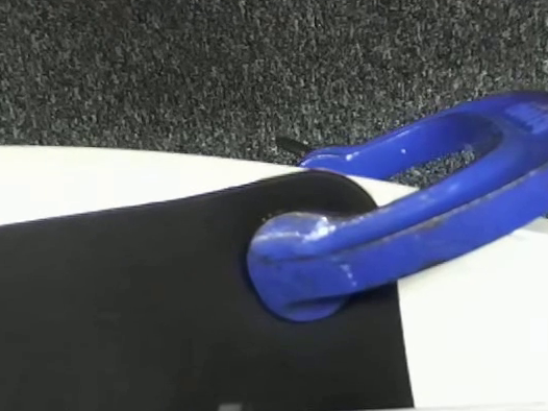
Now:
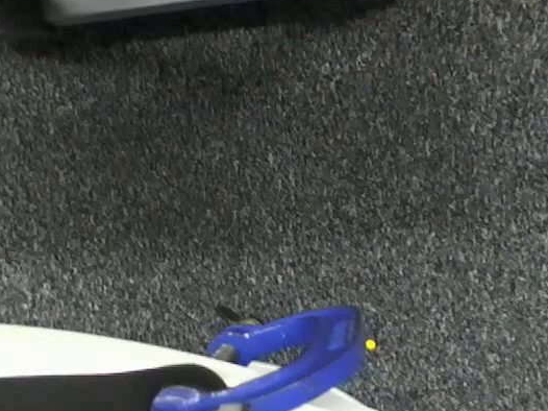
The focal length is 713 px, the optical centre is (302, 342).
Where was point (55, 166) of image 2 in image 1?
[25, 29]
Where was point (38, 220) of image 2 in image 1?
[13, 100]
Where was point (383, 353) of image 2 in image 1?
hidden
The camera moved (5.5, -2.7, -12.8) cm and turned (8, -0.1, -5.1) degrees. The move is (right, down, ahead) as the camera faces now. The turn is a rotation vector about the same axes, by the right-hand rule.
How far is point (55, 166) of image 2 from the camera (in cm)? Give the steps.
In image 1: (25, 29)
Lens distortion: small
Without the rotation = (25, 29) rotated by (-8, 0.1, 5.1) degrees = (64, 120)
Parallax in y = 120 - 166 = -46 px
Pixels from centre = 120 - 342 = -222 px
Depth = (focal length × move down - pixels from centre × move ahead) / parallax = (713 × (-2.7) - (-222) × (-12.8)) / (-46) = (-1925.1 - 2841.6) / (-46) = -4766.7 / (-46) = 103.6 cm
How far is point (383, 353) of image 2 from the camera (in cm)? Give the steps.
In image 1: hidden, so can't triangulate
Depth by eye ≈ 106.2 cm
